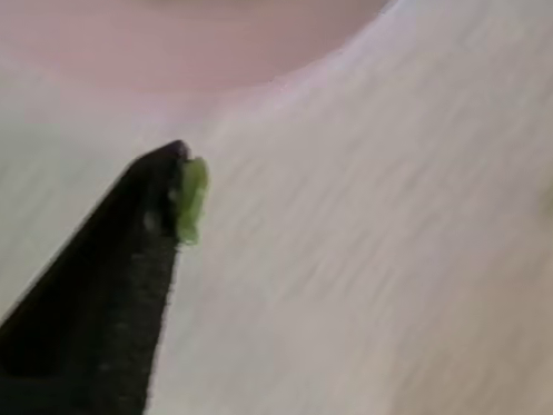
The bowl @ 78,25 is at a depth of 20 cm.
The surface at 445,148 is at a depth of 17 cm.
The surface at 398,235 is at a depth of 19 cm.
The surface at 515,265 is at a depth of 18 cm.
The surface at 412,363 is at a depth of 20 cm.
The surface at 368,48 is at a depth of 18 cm.
